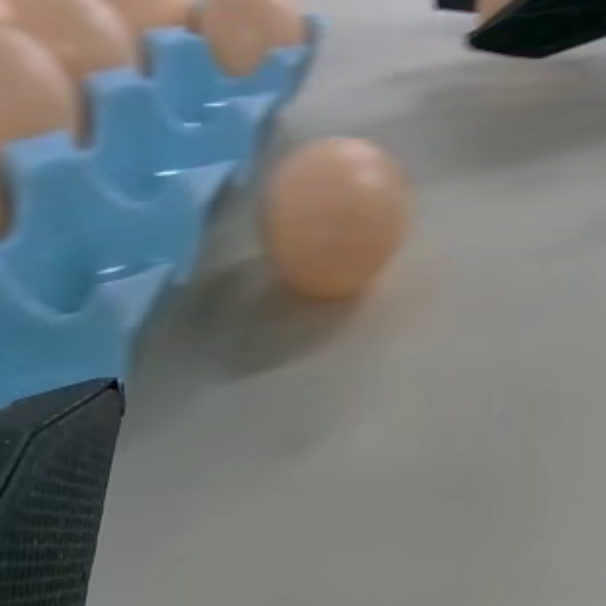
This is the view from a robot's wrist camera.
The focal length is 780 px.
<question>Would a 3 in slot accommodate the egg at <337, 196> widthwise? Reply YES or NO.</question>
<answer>YES</answer>
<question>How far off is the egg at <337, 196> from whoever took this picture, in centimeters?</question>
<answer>It's about 20.3 cm away.</answer>
